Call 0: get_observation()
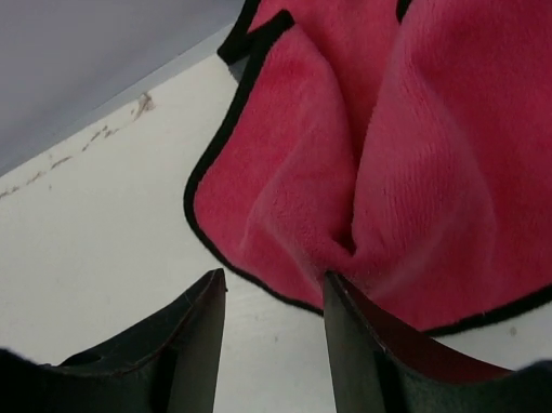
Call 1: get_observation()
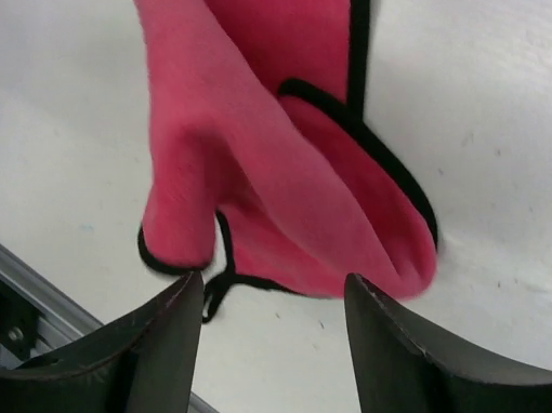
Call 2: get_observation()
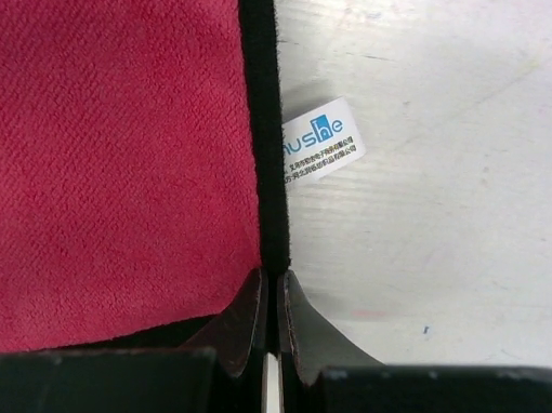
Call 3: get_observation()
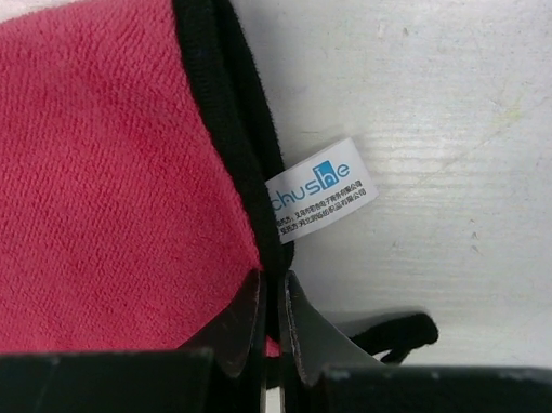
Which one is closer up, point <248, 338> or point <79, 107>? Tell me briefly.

Point <248, 338> sits closer.

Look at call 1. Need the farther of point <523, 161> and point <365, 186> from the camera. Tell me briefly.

Point <365, 186>, by depth.

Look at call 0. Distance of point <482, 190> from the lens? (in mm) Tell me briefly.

About 152 mm from the camera.

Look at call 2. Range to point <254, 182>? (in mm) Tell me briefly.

It's 133 mm away.

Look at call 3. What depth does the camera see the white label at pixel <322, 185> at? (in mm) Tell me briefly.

131 mm, roughly.

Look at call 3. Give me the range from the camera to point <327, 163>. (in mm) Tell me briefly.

About 129 mm from the camera.

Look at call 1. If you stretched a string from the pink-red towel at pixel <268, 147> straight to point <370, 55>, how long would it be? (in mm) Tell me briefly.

About 83 mm, straight-line.

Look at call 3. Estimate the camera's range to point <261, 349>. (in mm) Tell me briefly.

I'd estimate 84 mm.

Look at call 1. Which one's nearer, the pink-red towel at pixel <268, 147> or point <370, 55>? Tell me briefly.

Should be the pink-red towel at pixel <268, 147>.

